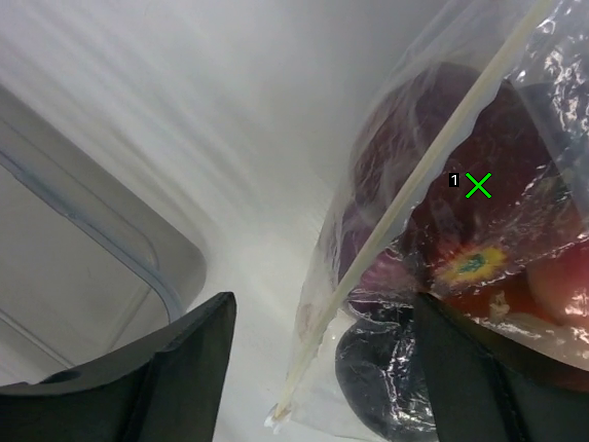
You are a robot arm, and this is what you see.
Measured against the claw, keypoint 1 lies right.
